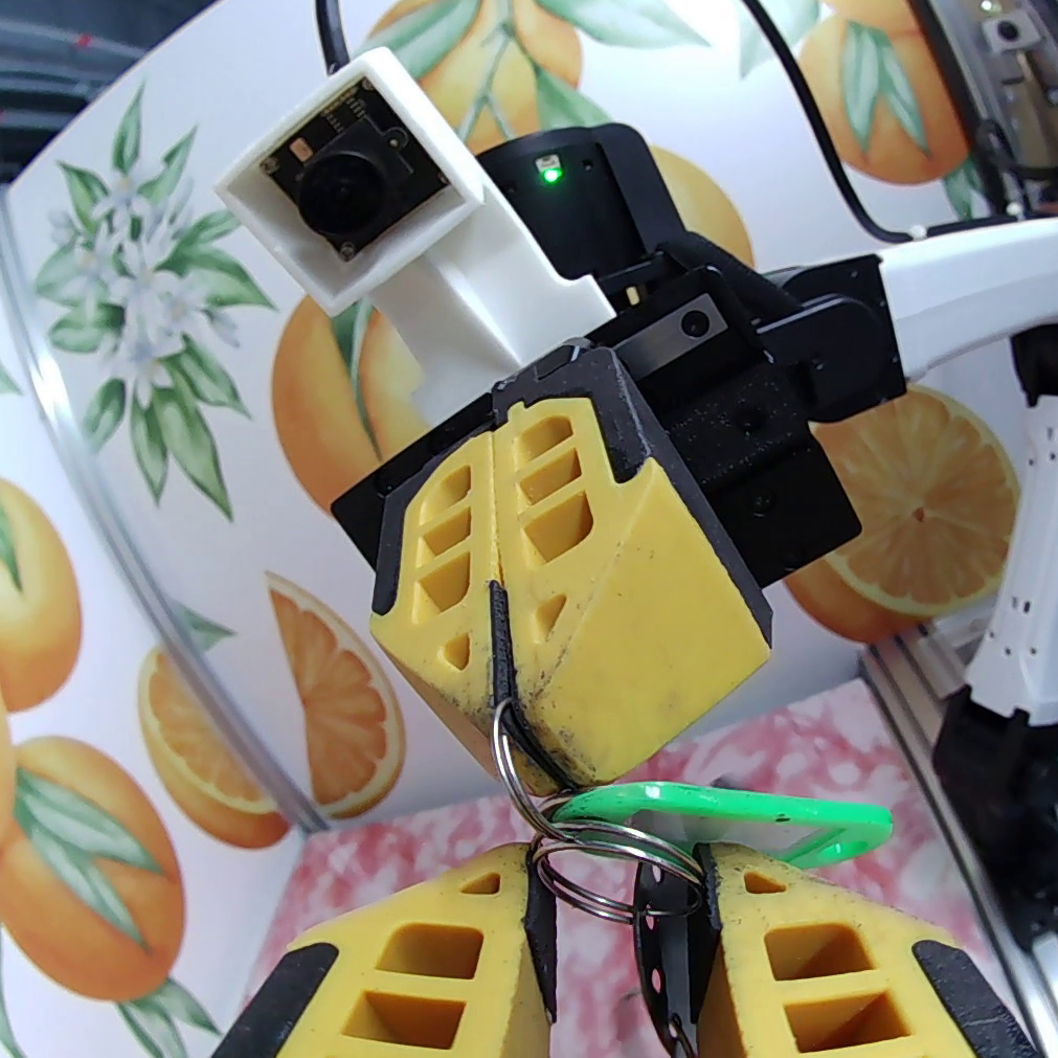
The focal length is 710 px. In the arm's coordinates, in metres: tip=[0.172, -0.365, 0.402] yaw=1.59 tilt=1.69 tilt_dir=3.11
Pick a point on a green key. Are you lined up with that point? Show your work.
Green key: pixel (734, 820)
Spot straight below the gripper: (583, 850)
Offset right in the picture ≈ 0.021 m
Offset up in the picture ≈ -0.005 m, after correcting for the viewing angle (in raw pixels, the point is above the landing spot)
Picture right, in the arm's axes = (cos(yaw), sin(yaw)) = (cos(1.59), sin(1.59)) = (-0.019, 1.000)
Picture up, in the arm's axes = (-sin(yaw), cos(yaw)) = (-1.000, -0.019)
Move = offset right × picture right + offset up × picture up = 0.021 × (-0.019, 1.000) + (-0.005) × (-1.000, -0.019) = (0.005, 0.021) m
Goal = tip + move = (0.172, -0.365) + (0.005, 0.021) = (0.177, -0.344) m
Distance to move = √(0.005² + 0.021²) = 0.022 m
Lined up (within 0.02 m)? 0.022 ≥ 0.02, so no
